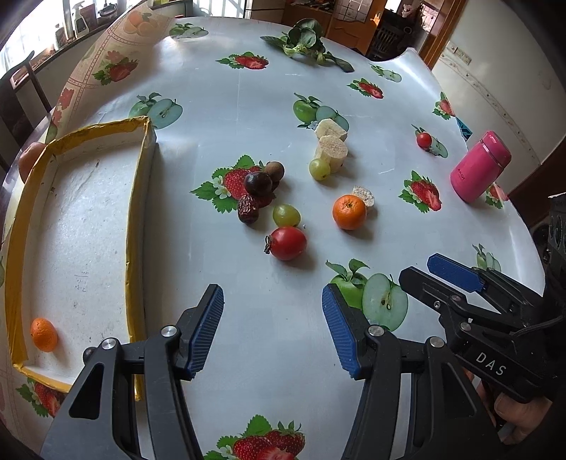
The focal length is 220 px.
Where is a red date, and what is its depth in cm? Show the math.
Pixel: (248, 209)
Edges: (243, 195), (251, 223)
Size in the image = sqrt((251 - 243)^2 + (223 - 195)^2) = 29 px
Real size: about 2.8 cm
Distance = focal length * real size / size in the image = 220 * 2.8 / 29 = 21.2 cm
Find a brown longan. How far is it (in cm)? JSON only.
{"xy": [274, 171], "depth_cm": 22.2}
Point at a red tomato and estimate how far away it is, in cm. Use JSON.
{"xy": [287, 242], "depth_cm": 18.1}
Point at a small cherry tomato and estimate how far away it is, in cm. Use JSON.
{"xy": [423, 139], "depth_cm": 30.2}
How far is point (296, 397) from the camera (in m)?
0.142
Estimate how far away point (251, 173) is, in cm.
21.2
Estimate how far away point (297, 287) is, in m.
0.188
